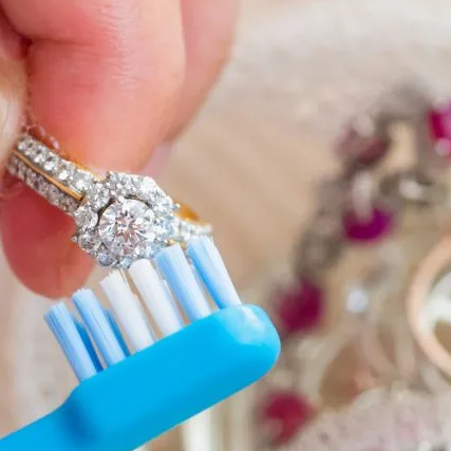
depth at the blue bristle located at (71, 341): 15.7 cm.
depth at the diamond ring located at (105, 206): 16.0 cm.
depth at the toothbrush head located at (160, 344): 14.8 cm.
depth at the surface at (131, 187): 16.1 cm.
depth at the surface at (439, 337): 24.0 cm.
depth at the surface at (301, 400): 23.3 cm.
